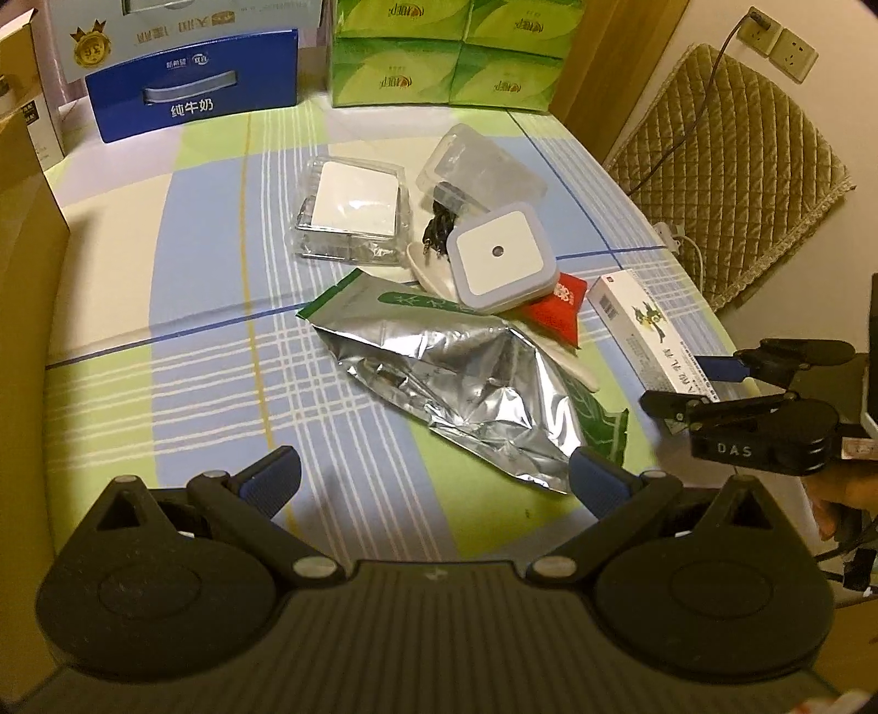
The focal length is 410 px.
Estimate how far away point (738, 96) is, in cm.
49.4
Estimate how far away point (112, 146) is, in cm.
29.1
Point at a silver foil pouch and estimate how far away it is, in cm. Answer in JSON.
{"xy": [461, 370], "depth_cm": 21.0}
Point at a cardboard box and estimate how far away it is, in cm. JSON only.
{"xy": [248, 73], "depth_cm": 30.9}
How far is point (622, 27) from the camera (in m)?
0.56
